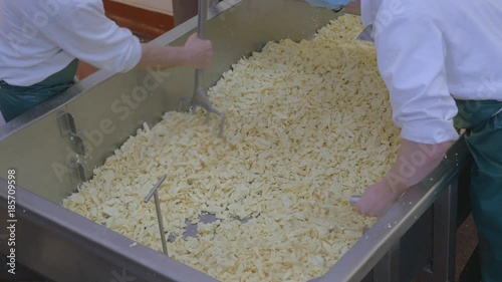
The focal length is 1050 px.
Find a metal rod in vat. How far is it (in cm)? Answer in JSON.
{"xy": [159, 212], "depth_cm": 353.0}
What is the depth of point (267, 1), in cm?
503.8
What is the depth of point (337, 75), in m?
4.857
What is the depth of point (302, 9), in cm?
517.5
